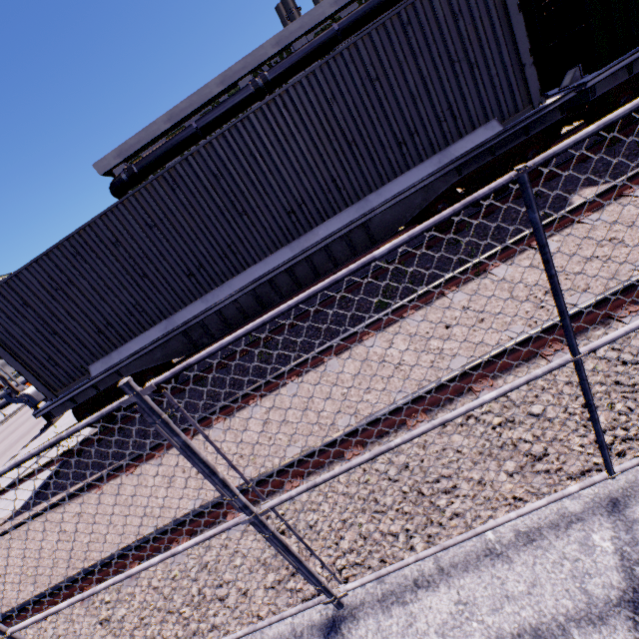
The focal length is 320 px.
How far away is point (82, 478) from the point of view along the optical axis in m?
6.56

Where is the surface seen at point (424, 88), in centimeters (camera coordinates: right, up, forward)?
(194, 426, 589)

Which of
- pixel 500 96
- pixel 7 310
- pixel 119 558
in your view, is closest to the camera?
pixel 119 558

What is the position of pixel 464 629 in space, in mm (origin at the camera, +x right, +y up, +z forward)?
(877, -1871, 1928)

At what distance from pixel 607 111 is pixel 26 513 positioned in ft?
44.2

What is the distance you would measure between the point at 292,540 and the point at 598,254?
15.6 ft

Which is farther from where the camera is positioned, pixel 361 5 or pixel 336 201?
pixel 361 5

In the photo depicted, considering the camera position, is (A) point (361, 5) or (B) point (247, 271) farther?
(A) point (361, 5)

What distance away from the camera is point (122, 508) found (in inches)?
189

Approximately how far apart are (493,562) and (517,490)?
0.51 meters

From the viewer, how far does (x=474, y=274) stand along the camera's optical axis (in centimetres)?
481

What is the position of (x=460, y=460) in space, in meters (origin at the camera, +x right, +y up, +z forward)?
(1.19, -1.19, 2.69)

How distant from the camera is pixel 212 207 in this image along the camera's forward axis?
252 inches

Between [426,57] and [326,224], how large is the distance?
336 centimetres

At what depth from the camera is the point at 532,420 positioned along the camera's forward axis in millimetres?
2645

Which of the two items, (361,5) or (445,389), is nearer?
(445,389)

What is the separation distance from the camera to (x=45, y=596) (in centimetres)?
377

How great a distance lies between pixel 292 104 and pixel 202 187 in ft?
7.48

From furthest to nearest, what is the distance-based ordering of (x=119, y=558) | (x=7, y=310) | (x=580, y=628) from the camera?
1. (x=7, y=310)
2. (x=119, y=558)
3. (x=580, y=628)

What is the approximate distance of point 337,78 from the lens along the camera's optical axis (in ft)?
18.8

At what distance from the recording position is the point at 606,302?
9.98ft

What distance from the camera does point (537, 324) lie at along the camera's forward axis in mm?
3459

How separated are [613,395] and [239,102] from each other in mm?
22952
